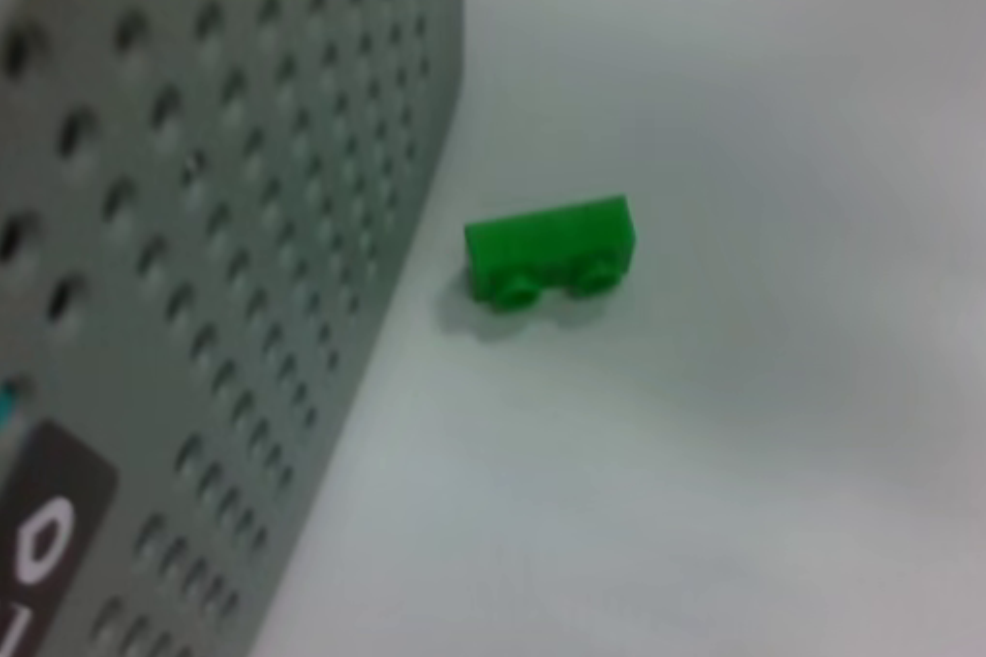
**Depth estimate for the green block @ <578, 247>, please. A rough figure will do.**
22 cm.

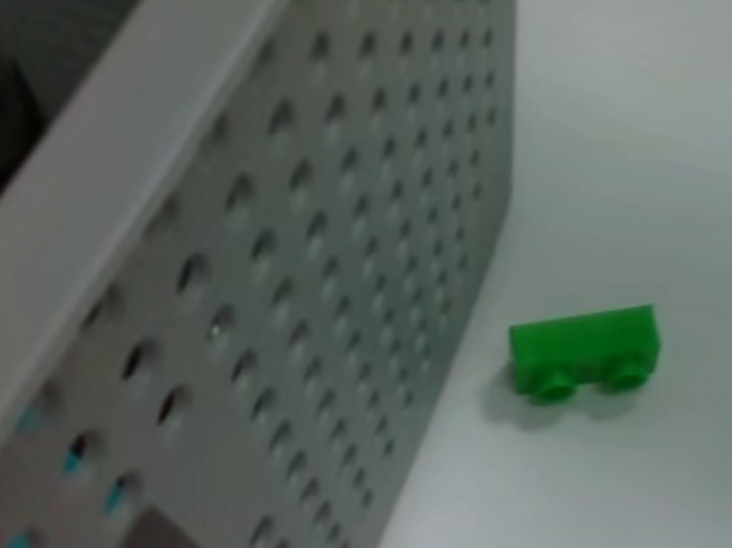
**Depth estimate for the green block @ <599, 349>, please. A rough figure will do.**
24 cm.

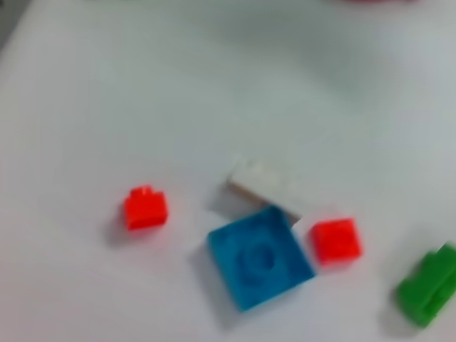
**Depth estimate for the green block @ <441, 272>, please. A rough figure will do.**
25 cm.

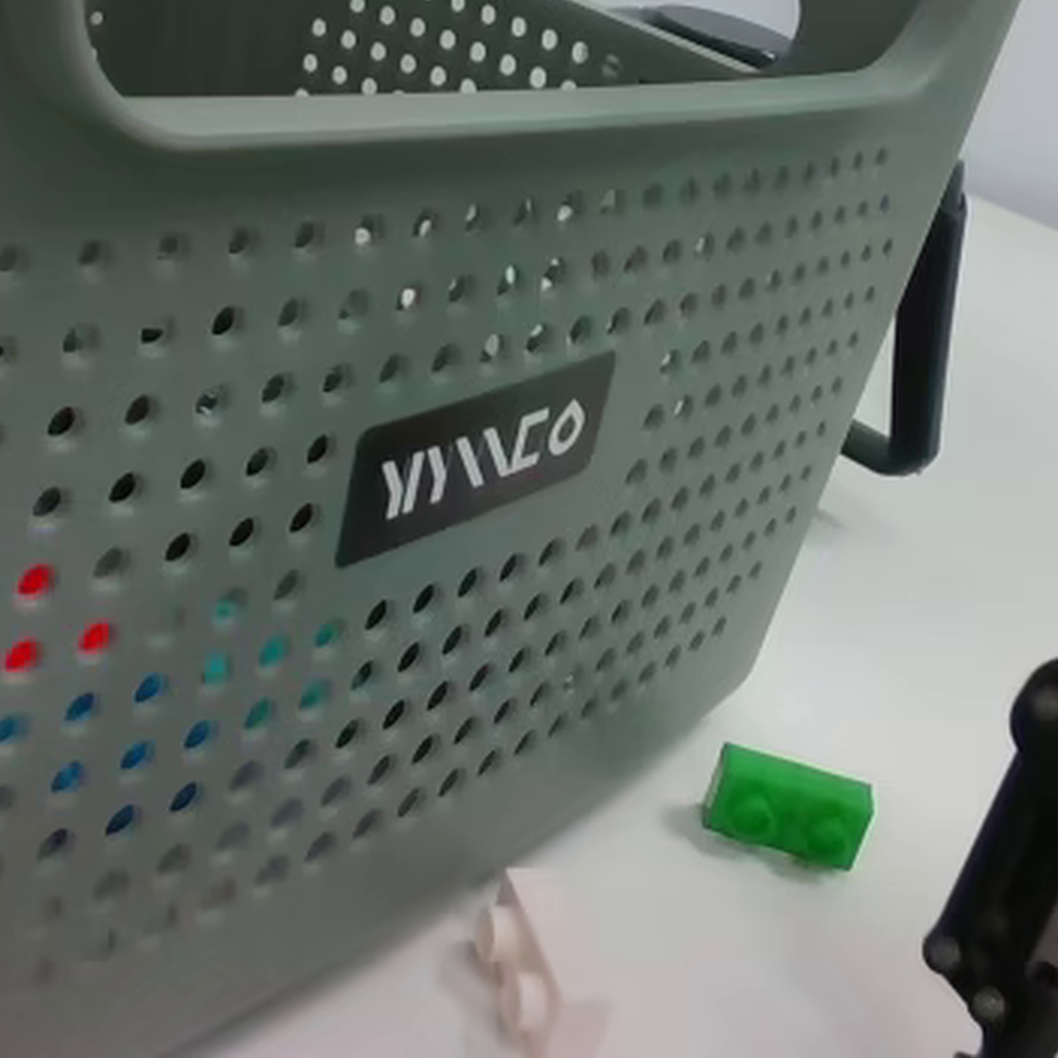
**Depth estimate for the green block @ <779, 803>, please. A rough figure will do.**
37 cm.

